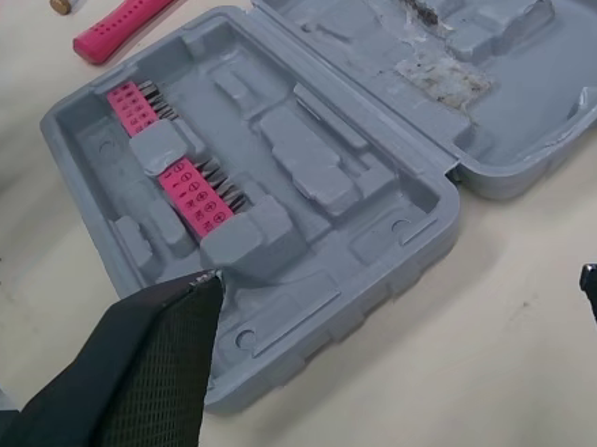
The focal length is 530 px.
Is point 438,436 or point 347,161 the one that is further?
point 347,161

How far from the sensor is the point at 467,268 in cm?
19.3

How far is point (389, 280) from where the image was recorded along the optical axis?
0.181 m

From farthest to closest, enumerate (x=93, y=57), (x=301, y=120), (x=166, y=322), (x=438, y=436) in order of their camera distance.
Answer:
(x=93, y=57) → (x=301, y=120) → (x=438, y=436) → (x=166, y=322)

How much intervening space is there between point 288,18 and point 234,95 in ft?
0.208

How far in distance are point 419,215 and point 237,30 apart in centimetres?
15.5

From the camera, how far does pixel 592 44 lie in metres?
0.238

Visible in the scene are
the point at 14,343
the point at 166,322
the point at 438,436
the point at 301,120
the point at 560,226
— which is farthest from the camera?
the point at 301,120

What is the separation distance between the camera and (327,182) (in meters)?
0.221

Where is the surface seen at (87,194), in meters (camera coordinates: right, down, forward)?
(-0.092, -0.012, 0.245)

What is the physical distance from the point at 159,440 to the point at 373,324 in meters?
0.126

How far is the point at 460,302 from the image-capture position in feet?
0.615

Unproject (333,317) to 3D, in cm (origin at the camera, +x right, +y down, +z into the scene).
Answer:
(1.2, 3.1, 17.5)

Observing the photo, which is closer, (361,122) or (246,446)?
(246,446)

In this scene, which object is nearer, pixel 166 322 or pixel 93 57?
pixel 166 322

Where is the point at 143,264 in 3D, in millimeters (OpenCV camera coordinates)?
(-62, 17, 222)

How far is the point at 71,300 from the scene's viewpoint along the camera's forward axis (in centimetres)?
23.9

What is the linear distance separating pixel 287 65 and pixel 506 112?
4.26 inches

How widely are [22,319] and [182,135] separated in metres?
0.106

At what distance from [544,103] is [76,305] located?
22.0 centimetres

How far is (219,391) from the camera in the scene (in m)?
0.169

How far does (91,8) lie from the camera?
0.401 m

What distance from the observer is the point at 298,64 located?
265 mm
